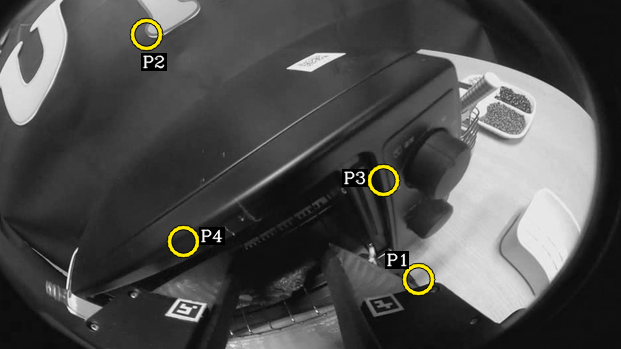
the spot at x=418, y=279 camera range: 170 millimetres
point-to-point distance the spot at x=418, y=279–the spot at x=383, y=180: 166 millimetres
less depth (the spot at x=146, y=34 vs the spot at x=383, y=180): the spot at x=383, y=180
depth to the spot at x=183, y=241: 64 millimetres
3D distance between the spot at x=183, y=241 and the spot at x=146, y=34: 401 millimetres
